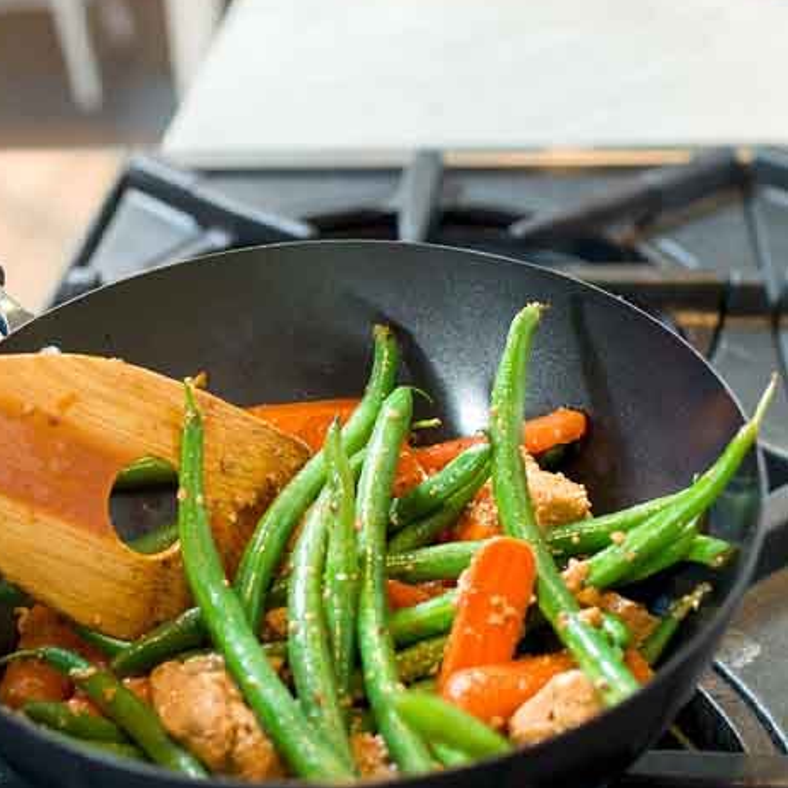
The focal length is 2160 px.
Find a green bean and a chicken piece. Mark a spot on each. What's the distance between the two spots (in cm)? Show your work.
Green bean: at (527, 526), depth ≈ 62.0 cm
Chicken piece: at (543, 497), depth ≈ 63.8 cm
Difference in the image plane ≈ 1.1 cm
Depth difference = 63.8 - 62.0 = 1.8 cm
Straight-line distance = √(difference in the image plane² + depth difference²) = √(1.1² + 1.8²) = 2.1 cm
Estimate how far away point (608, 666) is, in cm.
56.5
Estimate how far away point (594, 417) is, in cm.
66.8
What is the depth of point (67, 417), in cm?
60.2
